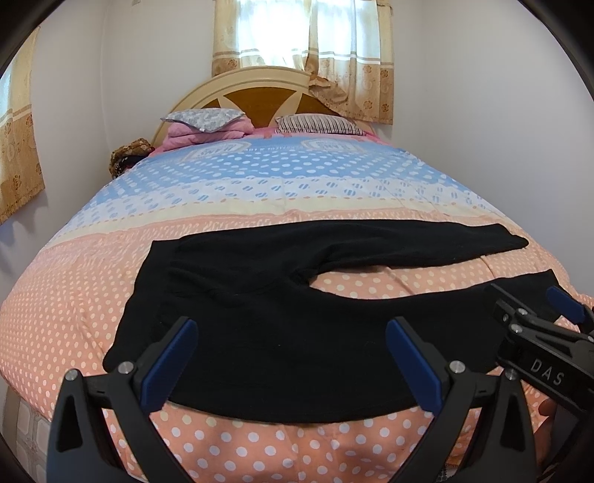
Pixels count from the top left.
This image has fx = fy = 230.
Q1. From this vantage point, how far off is the headboard located at (x=256, y=93)? Use m.
A1. ~1.411 m

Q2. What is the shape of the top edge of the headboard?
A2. A rounded arch

Q3. Which of the spot at (x=470, y=199) and the spot at (x=418, y=85) is the camera farther from?
A3. the spot at (x=418, y=85)

Q4. Can you tell how much farther the camera is from the spot at (x=483, y=205) than from the spot at (x=323, y=210)? Use m.
A4. ~0.080 m

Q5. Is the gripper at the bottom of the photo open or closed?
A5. The gripper is open.

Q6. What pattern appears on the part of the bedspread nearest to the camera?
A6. White polka dots

